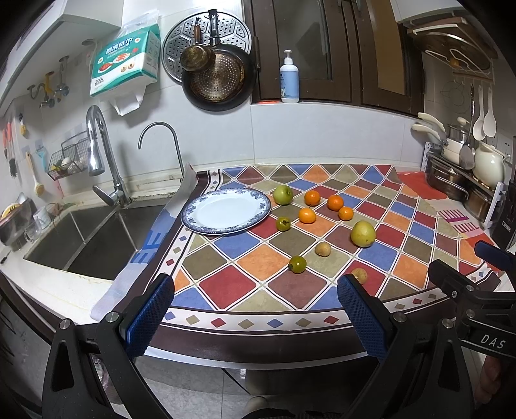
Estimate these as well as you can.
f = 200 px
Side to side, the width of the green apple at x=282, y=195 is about 48 mm.
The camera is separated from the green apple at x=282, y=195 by 474 mm.
